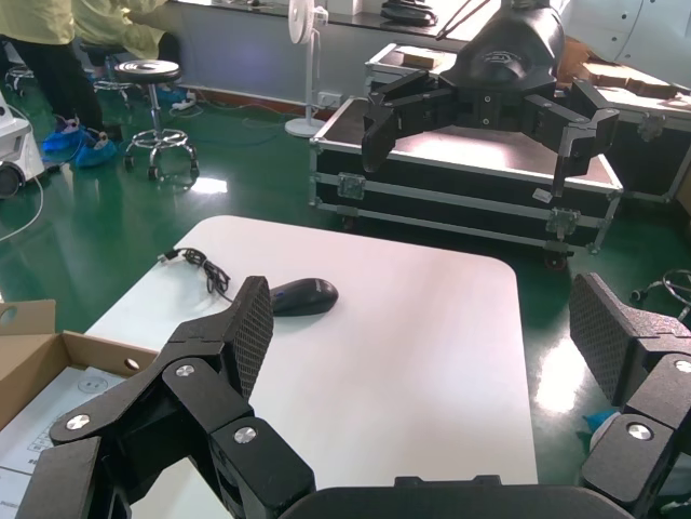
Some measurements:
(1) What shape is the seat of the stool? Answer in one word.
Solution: Round
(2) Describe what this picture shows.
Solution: A robot gripper reaches over a white table with a black computer mouse on it, in a room with a green floor, another gripper, equipment cases and people in the background.
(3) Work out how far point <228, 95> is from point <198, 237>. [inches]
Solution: 112 in.
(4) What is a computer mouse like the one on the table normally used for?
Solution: It is used to move the pointer and click on things on a computer screen.
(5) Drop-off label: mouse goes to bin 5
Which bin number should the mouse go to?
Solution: Bin 5
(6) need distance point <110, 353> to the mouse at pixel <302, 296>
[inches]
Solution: 9 in.
